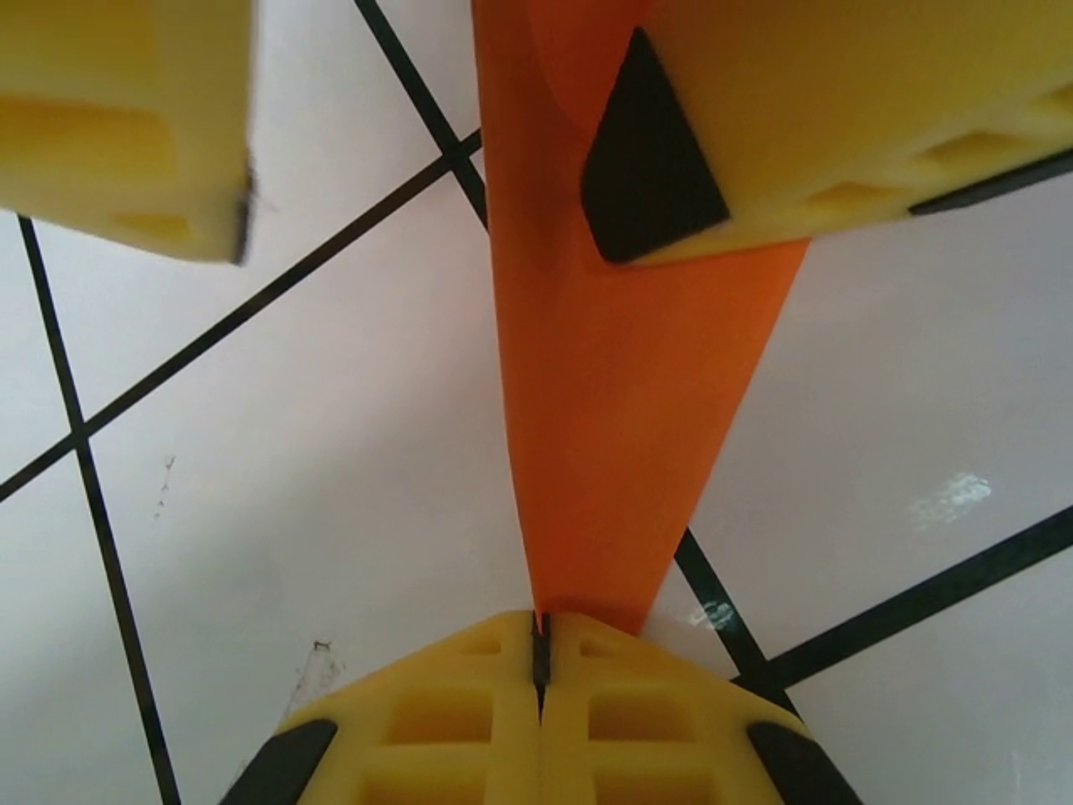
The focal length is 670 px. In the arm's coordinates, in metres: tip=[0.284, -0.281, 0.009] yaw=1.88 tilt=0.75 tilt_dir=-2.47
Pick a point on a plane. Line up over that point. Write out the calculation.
Plane: at (621, 420)
Going straight down, the gripper lands at: (552, 644)
Offset right in the picture ≈ 0.013 m
Offset up in the picture ≈ 0.033 m
Picture right, in the arm's axes = (cos(yaw), sin(yaw)) = (cos(1.88), sin(1.88)) = (-0.304, 0.953)
Picture up, in the arm's axes = (-sin(yaw), cos(yaw)) = (-0.953, -0.304)
Move = offset right × picture right + offset up × picture up = 0.013 × (-0.304, 0.953) + 0.033 × (-0.953, -0.304) = (-0.035, 0.002) m
New position = tip + move = (0.284, -0.281) + (-0.035, 0.002) = (0.249, -0.279) m
Length of the move = √((-0.035)² + 0.002²) = 0.035 m
Already lined up (within 0.02 m)? 0.035 ≥ 0.02, so no
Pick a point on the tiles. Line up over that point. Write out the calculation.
Tiles: at (302, 503)
Going straight down, the gripper lands at: (552, 644)
Offset right in the picture ≈ -0.046 m
Offset up in the picture ≈ 0.022 m
Picture right, in the arm's axes = (cos(yaw), sin(yaw)) = (cos(1.88), sin(1.88)) = (-0.304, 0.953)
Picture up, in the arm's axes = (-sin(yaw), cos(yaw)) = (-0.953, -0.304)
Move = offset right × picture right + offset up × picture up = -0.046 × (-0.304, 0.953) + 0.022 × (-0.953, -0.304) = (-0.007, -0.051) m
New position = tip + move = (0.284, -0.281) + (-0.007, -0.051) = (0.277, -0.332) m
Length of the move = √((-0.007)² + (-0.051)²) = 0.051 m
Already lined up (within 0.02 m)? 0.051 ≥ 0.02, so no
